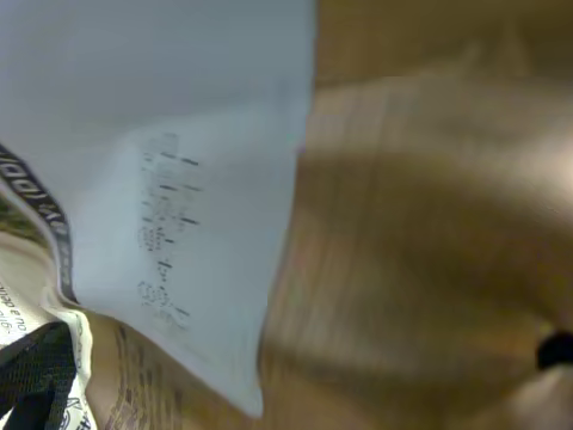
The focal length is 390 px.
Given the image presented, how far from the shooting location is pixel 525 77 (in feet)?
0.247

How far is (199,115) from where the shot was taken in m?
0.103

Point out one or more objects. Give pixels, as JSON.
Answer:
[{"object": "bag", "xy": [425, 239]}]

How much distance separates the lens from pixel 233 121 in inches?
3.96

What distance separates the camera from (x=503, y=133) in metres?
0.080

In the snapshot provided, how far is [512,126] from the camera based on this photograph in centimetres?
7.9

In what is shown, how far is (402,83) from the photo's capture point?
0.276ft
